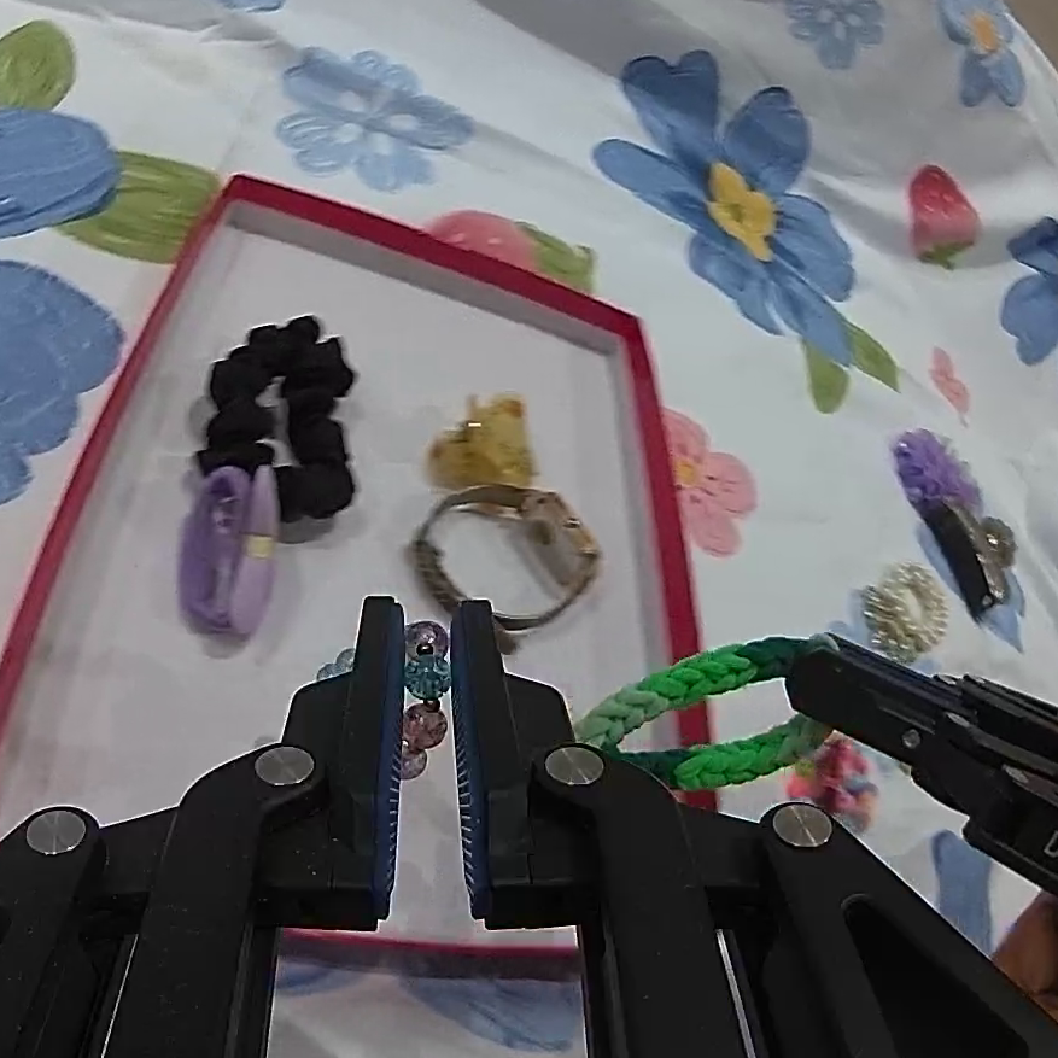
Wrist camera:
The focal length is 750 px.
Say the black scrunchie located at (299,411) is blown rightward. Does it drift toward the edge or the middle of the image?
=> the middle
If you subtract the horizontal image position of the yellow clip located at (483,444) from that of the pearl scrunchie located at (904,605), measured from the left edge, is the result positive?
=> yes
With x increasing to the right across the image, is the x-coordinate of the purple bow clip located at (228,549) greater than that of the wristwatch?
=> no
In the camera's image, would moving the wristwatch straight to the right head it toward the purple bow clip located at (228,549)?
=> no
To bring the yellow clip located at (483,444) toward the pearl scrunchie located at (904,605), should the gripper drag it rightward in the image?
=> yes
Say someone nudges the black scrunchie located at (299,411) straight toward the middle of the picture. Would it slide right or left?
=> right
